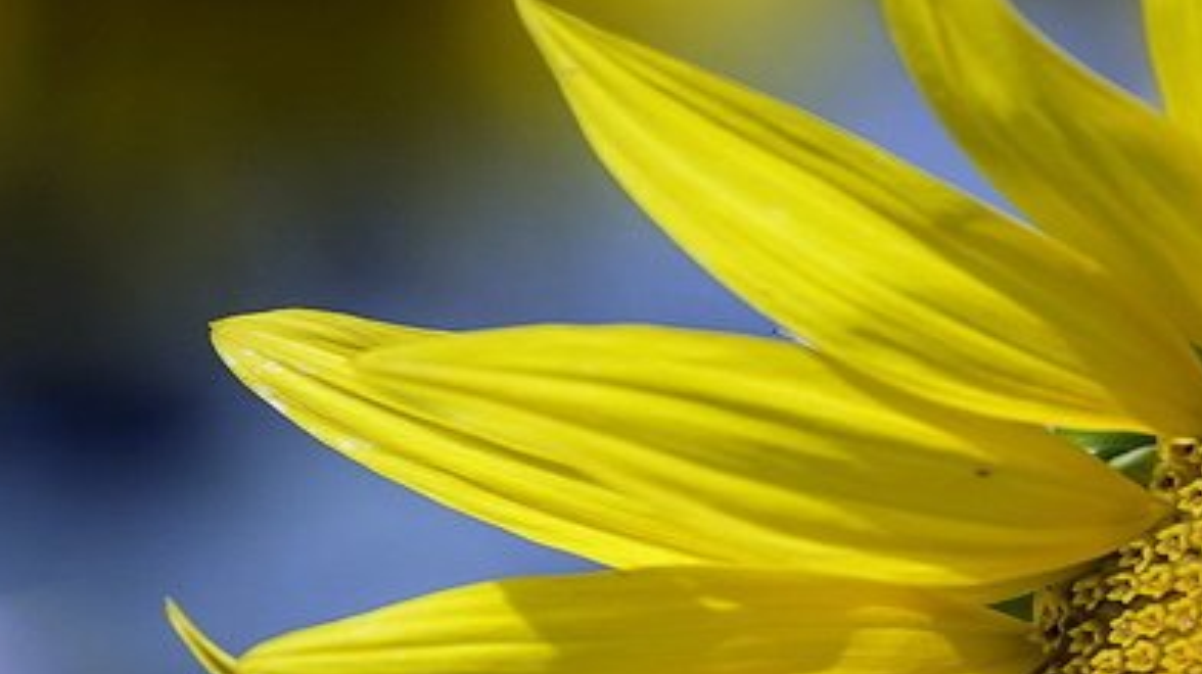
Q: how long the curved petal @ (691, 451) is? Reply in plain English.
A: Around 7.7 cm long.
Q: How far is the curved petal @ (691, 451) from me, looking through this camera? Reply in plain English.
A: Around 39.0 cm.
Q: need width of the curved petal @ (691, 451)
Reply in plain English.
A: Around 1.9 cm, I'd say.
